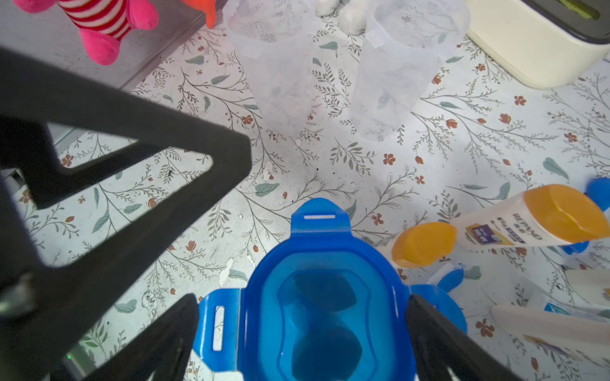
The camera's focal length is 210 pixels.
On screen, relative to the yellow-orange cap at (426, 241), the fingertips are lower.
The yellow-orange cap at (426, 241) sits 9.3 centimetres from the gripper's fingertips.
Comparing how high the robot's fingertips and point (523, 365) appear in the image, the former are higher.
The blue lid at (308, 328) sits 1.2 centimetres from the gripper's fingertips.
